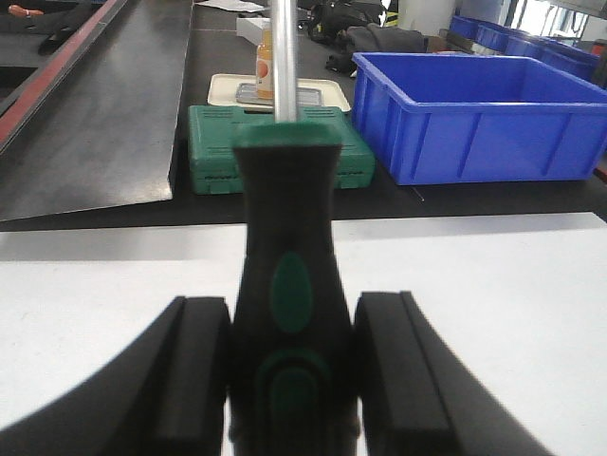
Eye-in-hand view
### delta depth point (562, 109) vs point (334, 432)? [cm] Round it. Just the number.
77

### delta depth point (404, 159) vs point (410, 341)? [cm] Round it. Just the number.
80

### delta depth point (449, 173) vs point (219, 329)? [cm] Round it. Just the number.
82

### Is the separation between point (189, 149) and the camera under 35 centimeters? Write 1 for yes and 0 for no.
0

### So how far is point (219, 329) from point (404, 159)? [cm] Round it. Just the number.
83

### How far does point (449, 173) sit from point (189, 149)? [cm] Round it. Just the number.
50

